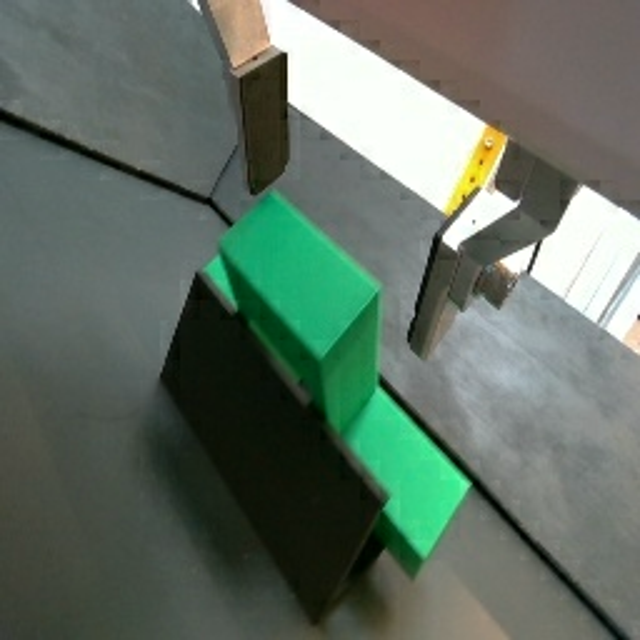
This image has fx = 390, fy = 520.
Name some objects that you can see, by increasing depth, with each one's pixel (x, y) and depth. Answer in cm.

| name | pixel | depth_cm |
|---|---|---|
| green block | [293, 286] | 14.3 |
| black rectangular panel | [306, 498] | 15.3 |
| green block | [423, 486] | 16.1 |
| yellow metal bracket | [491, 143] | 50.6 |

